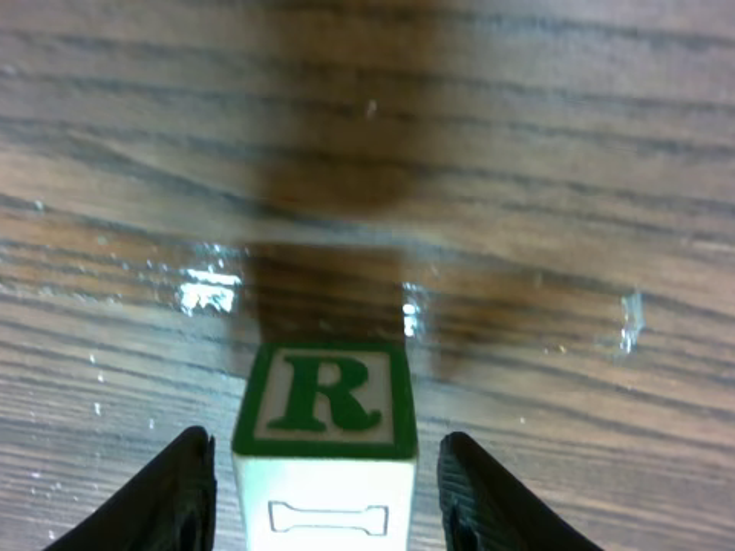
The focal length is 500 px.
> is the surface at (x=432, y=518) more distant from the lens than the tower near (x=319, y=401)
yes
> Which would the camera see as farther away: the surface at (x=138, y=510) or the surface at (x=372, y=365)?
the surface at (x=372, y=365)
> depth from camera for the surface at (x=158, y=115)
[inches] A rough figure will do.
3in
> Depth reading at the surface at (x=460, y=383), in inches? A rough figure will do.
4in
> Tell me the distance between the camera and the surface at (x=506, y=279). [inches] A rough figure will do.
4in
